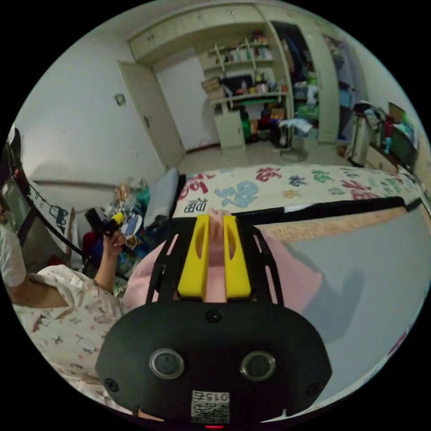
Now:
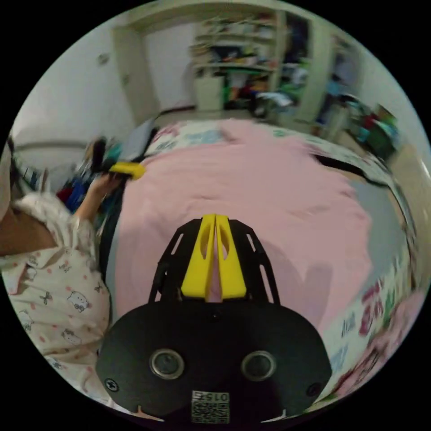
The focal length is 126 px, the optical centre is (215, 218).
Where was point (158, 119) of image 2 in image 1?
[184, 160]
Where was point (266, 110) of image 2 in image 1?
[288, 138]
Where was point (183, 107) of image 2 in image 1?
[208, 146]
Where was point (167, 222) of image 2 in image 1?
hidden
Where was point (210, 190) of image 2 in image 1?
hidden
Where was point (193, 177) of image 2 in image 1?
hidden
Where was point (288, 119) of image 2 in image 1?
[311, 143]
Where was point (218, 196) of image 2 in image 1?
hidden
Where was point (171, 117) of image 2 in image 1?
[197, 156]
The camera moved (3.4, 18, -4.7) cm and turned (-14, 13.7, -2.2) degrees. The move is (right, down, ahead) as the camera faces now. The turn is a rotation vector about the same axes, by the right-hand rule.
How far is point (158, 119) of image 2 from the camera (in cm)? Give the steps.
Same point in image 1: (184, 160)
Lens distortion: too large to triangulate
Estimated depth ≈ 228.6 cm
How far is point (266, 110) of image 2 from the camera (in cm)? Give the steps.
Same point in image 1: (288, 138)
Lens distortion: too large to triangulate
Estimated depth ≈ 183.6 cm
